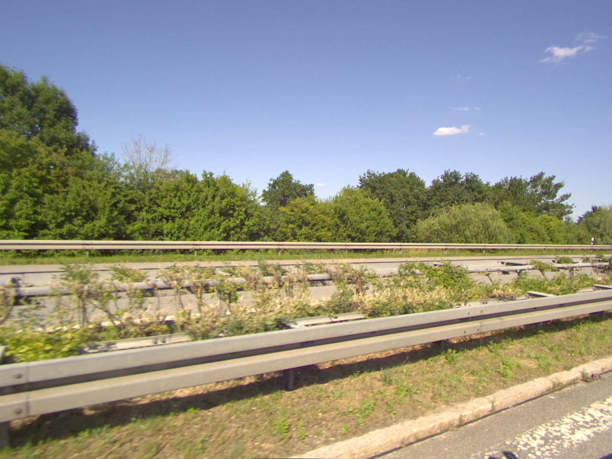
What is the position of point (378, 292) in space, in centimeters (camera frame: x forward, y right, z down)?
(440, 84, 71)

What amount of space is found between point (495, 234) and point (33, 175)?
100 feet

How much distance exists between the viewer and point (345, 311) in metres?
3.95

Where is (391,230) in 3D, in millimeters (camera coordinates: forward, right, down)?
(25789, 5777, 41)

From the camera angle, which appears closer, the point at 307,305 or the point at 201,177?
the point at 307,305

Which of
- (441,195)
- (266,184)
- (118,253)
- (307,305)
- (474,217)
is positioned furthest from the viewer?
(266,184)

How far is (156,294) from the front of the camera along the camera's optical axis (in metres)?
3.63

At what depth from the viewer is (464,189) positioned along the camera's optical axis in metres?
52.7

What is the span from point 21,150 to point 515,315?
18.1 meters

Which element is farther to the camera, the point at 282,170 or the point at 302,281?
the point at 282,170

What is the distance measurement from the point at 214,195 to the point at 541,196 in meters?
65.6

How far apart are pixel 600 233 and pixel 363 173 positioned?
26712 mm

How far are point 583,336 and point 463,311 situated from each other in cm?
253

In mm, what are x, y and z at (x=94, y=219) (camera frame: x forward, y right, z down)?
(15188, -8709, -383)

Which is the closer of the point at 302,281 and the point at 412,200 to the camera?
the point at 302,281

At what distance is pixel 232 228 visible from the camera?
19.6 m

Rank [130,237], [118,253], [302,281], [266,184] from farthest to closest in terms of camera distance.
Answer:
[266,184], [130,237], [118,253], [302,281]

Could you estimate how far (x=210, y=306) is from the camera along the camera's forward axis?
11.1 feet

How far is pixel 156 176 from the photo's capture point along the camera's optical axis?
19743 millimetres

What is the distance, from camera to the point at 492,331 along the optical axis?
5.11 m

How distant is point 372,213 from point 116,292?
22.2 metres

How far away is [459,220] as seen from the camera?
1251 inches

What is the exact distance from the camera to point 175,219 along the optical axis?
17227 millimetres
